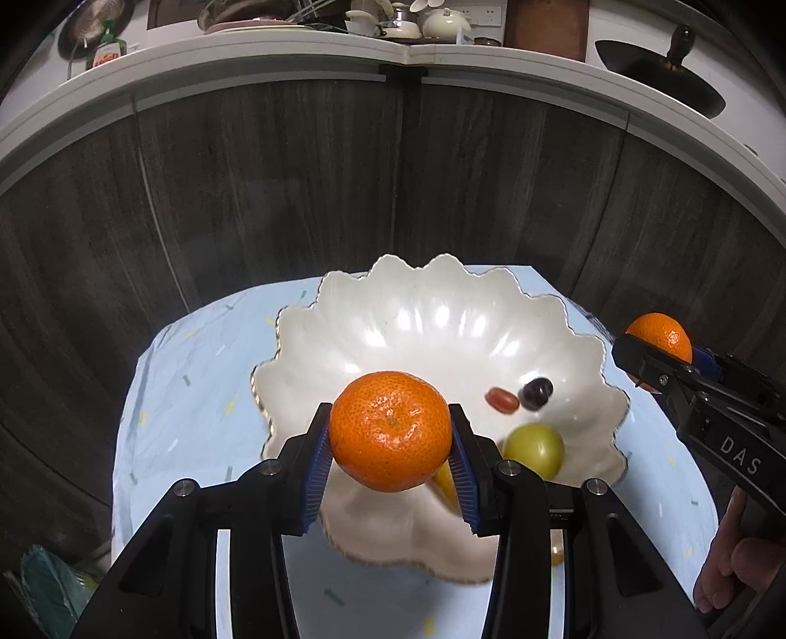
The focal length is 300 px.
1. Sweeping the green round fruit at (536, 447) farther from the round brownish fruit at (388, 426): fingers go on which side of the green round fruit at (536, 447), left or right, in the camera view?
Left.
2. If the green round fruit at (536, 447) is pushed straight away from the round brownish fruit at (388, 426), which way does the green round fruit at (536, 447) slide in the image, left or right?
Right.
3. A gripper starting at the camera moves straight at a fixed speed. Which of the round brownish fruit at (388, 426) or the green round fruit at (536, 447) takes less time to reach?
The round brownish fruit.
